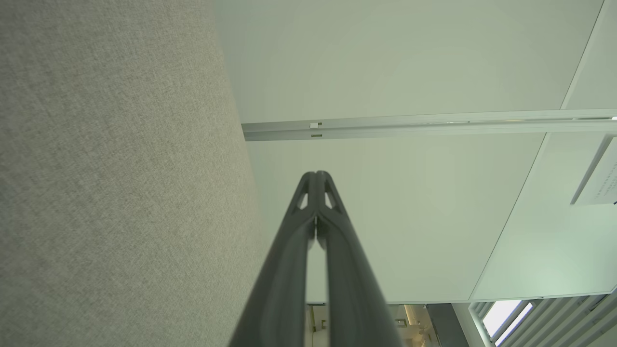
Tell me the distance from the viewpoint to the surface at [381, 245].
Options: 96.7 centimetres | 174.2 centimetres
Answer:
96.7 centimetres
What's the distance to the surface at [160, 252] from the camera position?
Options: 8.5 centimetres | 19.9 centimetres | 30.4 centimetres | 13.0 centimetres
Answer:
19.9 centimetres
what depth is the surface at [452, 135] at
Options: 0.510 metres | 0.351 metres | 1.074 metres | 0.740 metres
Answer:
0.740 metres
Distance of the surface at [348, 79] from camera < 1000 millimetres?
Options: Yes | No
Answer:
Yes
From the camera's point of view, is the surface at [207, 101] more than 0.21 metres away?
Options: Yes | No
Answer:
Yes
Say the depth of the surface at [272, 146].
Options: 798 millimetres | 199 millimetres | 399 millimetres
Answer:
798 millimetres
